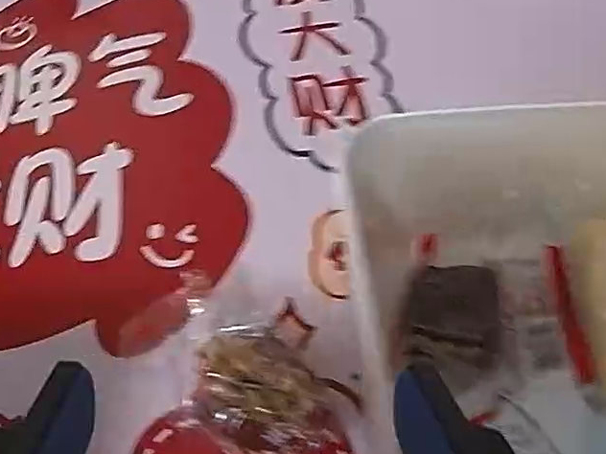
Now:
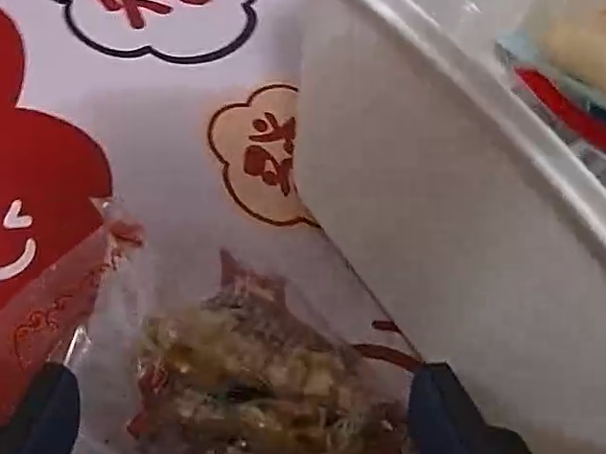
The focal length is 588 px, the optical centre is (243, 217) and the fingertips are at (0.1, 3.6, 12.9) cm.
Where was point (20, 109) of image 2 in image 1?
[214, 168]
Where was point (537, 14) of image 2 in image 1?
[584, 206]
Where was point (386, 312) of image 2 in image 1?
[360, 369]
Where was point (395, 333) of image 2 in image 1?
[358, 383]
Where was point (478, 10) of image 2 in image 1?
[519, 196]
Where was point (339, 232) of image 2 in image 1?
[353, 312]
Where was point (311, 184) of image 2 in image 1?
[353, 281]
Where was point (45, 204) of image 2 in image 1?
[206, 233]
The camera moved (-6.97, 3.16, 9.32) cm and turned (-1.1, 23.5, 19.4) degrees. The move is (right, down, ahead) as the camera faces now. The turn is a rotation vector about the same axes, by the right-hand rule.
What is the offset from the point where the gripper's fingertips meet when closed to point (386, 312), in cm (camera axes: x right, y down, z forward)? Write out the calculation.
In image 1: (360, 369)
Lens distortion: small
Corrected for the turn = (360, 369) rotated by (1.1, -23.5, -19.4) degrees = (162, 349)
Parallax in x = 162 − 386 = -224 px
Pixels from centre = 162 − 243 = -81 px
Depth = (focal length × move right − pixels from centre × move ahead) ÷ parallax = (588 × (-6.97) − (-81) × 9.32) ÷ (-224) = (-4098.36 − (-754.92)) ÷ (-224) = -3343.44 ÷ (-224) = 14.9 cm
Right of the camera = (x − centre x) × depth ÷ focal length = (386 − 243) × 14.9 ÷ 588 = 3.6 cm
Down from the camera = (y − centre y) × depth ÷ focal length = (312 − 217) × 14.9 ÷ 588 = 2.4 cm
From the fingertips = (right, down, depth) − fingertips = (3.6, 2.4, 14.9) − (0.1, 3.6, 12.9) = (3.5, -1.2, 2.0) cm
Between the fingers? no
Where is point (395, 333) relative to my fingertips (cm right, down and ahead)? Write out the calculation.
In image 1: (358, 383)
Lens distortion: small
Corrected for the turn = (358, 383) rotated by (1.1, -23.5, -19.4) degrees = (165, 363)
Parallax in x = 165 − 395 = -230 px
Pixels from centre = 165 − 243 = -78 px
Depth = (focal length × move right − pixels from centre × move ahead) ÷ parallax = (588 × (-6.97) − (-78) × 9.32) ÷ (-230) = (-4098.36 − (-726.96)) ÷ (-230) = -3371.4 ÷ (-230) = 14.7 cm
Right of the camera = (x − centre x) × depth ÷ focal length = (395 − 243) × 14.7 ÷ 588 = 3.8 cm
Down from the camera = (y − centre y) × depth ÷ focal length = (333 − 217) × 14.7 ÷ 588 = 2.9 cm
From the fingertips = (right, down, depth) − fingertips = (3.8, 2.9, 14.7) − (0.1, 3.6, 12.9) = (3.7, -0.7, 1.8) cm
Between the fingers? no
